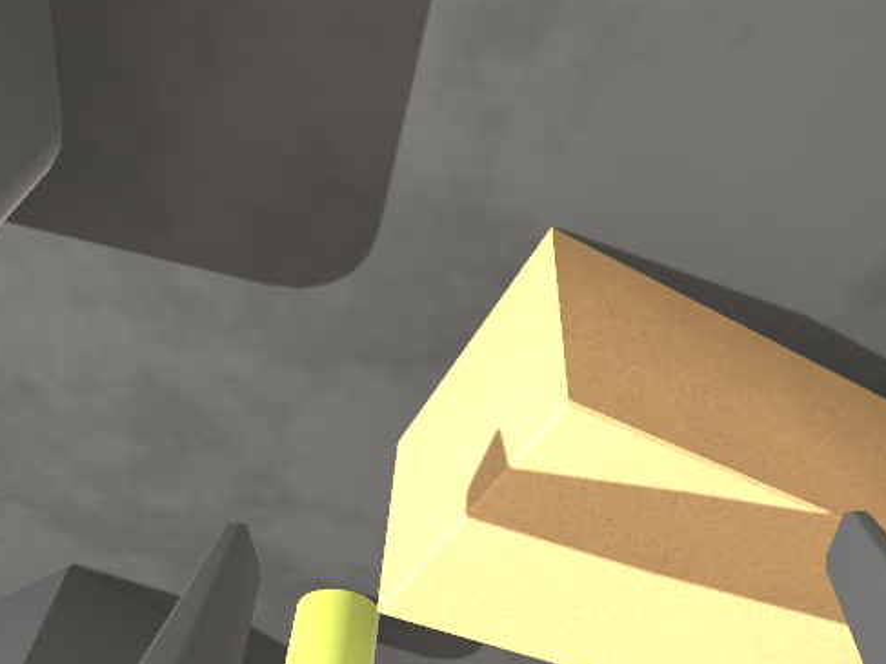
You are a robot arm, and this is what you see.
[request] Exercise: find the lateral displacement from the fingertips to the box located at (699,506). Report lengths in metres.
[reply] 0.036 metres to the right
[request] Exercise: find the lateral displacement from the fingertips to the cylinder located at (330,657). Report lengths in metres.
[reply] 0.065 metres to the left
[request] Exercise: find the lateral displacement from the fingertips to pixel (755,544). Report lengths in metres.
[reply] 0.052 metres to the right
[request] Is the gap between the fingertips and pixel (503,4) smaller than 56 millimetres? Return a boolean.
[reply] false
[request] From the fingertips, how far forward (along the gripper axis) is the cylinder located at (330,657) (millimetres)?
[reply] 74 millimetres
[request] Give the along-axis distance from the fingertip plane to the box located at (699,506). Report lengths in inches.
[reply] 1.0 inches
